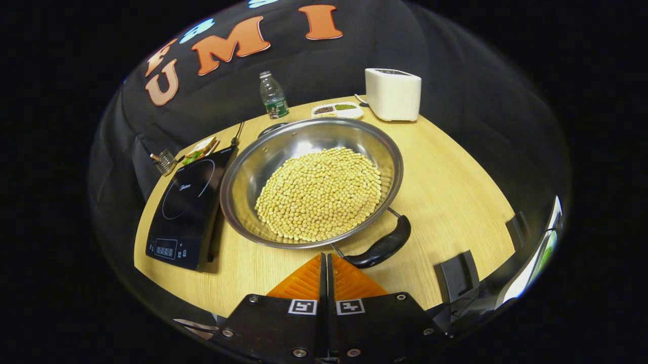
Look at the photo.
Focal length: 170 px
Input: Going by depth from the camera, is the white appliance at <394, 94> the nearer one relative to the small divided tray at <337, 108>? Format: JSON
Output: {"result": true}
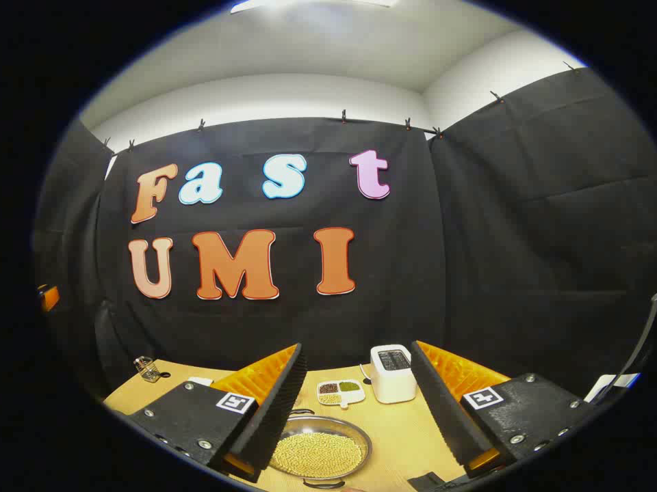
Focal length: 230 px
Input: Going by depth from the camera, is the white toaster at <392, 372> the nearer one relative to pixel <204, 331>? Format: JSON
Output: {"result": true}
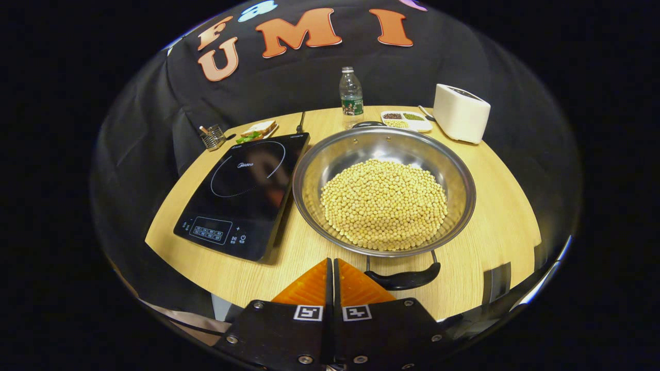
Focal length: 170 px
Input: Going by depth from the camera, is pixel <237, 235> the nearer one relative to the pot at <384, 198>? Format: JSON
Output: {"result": true}
